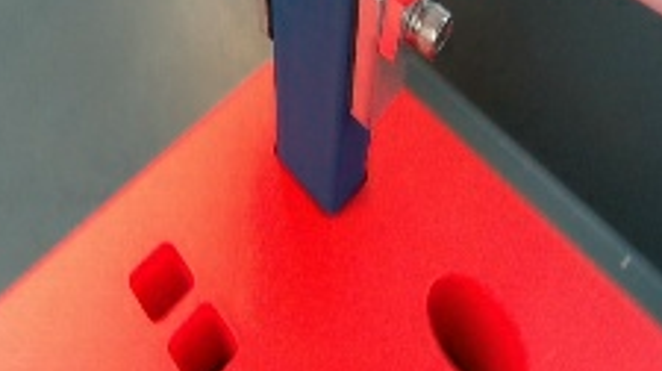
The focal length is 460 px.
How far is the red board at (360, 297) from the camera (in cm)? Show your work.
True size ≈ 22.0 cm
Opposite edges: (4, 297), (625, 297)
Size in the image = 625 - 4 = 621 px
Depth = focal length * true size / size in the image = 460 * 22.0 / 621 = 16.3 cm
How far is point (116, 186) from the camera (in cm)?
23.6
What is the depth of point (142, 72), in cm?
27.1
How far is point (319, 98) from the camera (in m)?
0.15
